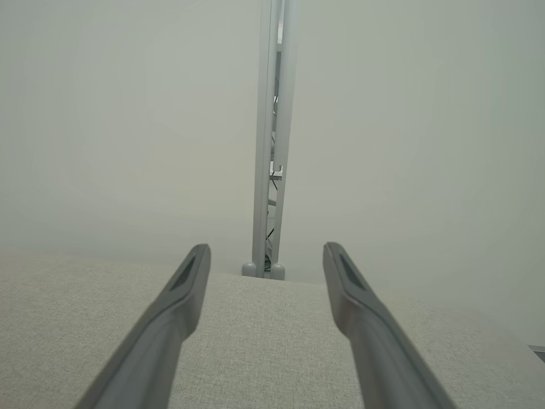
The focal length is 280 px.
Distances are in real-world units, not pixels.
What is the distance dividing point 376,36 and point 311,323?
0.561 m

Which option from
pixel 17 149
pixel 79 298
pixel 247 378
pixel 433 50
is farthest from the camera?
pixel 17 149

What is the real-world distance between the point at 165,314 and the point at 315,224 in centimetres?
64.8

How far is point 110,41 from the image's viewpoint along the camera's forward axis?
59.7 centimetres

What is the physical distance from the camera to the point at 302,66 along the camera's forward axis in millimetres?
603

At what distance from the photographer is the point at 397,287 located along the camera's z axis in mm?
734

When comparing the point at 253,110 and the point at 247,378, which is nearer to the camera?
the point at 247,378

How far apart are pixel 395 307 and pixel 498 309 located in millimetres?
532

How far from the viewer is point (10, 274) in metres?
0.385

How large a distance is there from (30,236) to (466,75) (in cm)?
113.7

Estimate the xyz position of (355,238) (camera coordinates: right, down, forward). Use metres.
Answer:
(0.204, 0.084, 0.706)

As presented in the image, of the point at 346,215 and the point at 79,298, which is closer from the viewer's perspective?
the point at 79,298

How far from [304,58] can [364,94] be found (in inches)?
5.88

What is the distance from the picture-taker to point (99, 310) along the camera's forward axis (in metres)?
0.322

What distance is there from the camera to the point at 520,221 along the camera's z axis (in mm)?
649

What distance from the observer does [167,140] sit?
2.154 feet

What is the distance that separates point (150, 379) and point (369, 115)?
64.9 centimetres

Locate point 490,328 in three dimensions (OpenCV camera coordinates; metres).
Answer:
(0.286, 0.163, 0.372)

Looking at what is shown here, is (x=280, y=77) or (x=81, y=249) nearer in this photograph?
(x=280, y=77)

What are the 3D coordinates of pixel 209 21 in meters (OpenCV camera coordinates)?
(-0.133, -0.387, 0.583)

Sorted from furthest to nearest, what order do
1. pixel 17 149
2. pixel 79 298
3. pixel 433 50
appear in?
pixel 17 149 → pixel 433 50 → pixel 79 298

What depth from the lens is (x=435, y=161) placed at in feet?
2.069

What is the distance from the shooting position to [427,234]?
683mm
